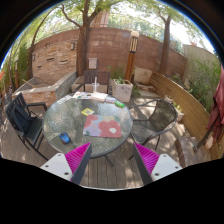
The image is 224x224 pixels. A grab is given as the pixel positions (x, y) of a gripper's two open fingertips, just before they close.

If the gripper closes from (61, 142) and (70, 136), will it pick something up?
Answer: Yes

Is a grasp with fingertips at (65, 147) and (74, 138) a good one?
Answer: No

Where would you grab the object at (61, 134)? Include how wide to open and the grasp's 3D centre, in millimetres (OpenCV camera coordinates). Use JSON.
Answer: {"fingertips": [[61, 142], [69, 135]], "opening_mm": 79, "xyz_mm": [-295, 171, 476]}

